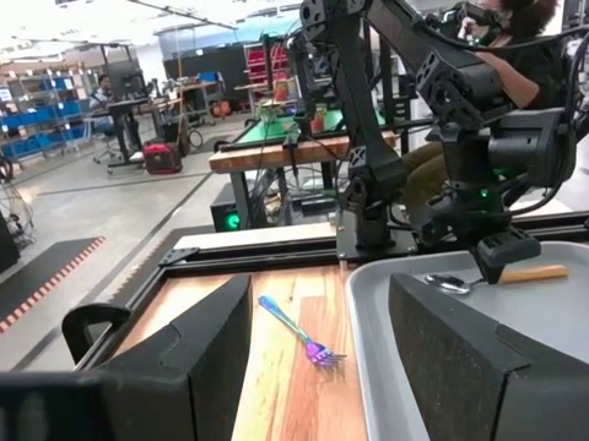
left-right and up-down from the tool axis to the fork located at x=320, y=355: right by 1.0 inches / down by 9.8 inches
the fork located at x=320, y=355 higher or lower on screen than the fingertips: lower
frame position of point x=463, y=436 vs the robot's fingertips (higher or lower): lower
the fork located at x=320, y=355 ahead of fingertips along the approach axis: 11.4 inches
